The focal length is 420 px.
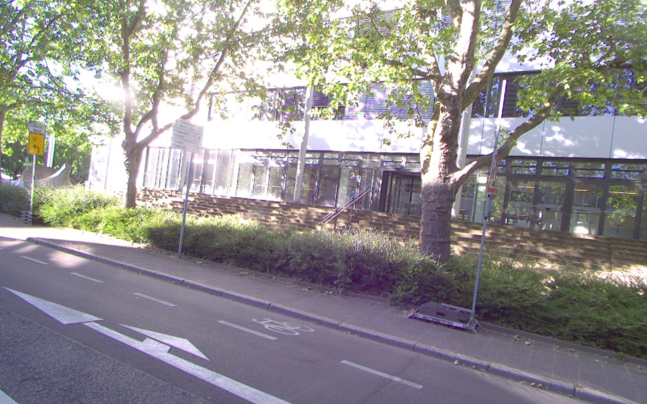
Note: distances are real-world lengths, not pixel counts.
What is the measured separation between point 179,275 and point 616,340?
8030 millimetres

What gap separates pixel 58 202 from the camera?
1465cm

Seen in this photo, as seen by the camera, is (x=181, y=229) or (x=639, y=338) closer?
(x=639, y=338)

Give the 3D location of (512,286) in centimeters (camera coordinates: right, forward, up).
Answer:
(340, 771, -148)

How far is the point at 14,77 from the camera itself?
19576mm

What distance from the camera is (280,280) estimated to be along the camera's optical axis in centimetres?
961

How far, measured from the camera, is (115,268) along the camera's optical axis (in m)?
9.28

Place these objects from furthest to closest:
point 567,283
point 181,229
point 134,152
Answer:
point 134,152 > point 181,229 > point 567,283

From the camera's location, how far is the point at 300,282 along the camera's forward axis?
934cm

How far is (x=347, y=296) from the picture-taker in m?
8.74

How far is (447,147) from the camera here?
8.76m

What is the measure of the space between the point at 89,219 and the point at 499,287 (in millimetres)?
12326

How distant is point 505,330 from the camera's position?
7295 mm

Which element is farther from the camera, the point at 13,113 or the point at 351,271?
the point at 13,113

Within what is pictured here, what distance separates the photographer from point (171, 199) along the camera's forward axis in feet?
76.0

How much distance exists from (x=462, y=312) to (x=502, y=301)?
76cm

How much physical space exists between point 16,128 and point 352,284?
22868 mm

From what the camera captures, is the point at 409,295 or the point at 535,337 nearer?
the point at 535,337

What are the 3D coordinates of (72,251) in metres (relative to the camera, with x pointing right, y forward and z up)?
(-6.44, 10.51, -1.23)

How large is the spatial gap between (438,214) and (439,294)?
5.20 feet

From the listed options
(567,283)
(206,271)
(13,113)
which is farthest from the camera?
(13,113)

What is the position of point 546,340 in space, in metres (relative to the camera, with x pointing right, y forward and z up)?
(3.65, 6.99, -2.19)

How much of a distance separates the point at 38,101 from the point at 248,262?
16840 millimetres
